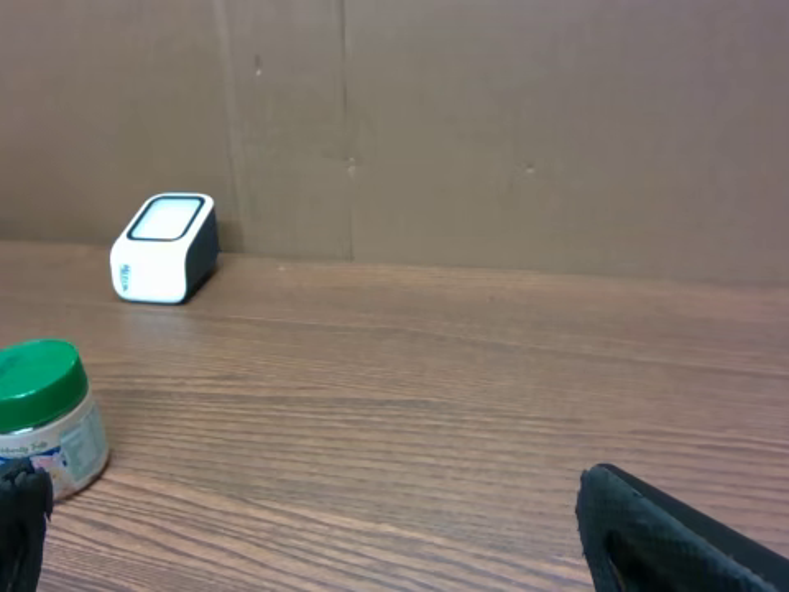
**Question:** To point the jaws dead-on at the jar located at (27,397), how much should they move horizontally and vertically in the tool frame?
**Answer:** left 6.6 in, then down 4.1 in

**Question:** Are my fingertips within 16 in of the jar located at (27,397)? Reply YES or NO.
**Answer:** YES

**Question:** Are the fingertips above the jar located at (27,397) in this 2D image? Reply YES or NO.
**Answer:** NO

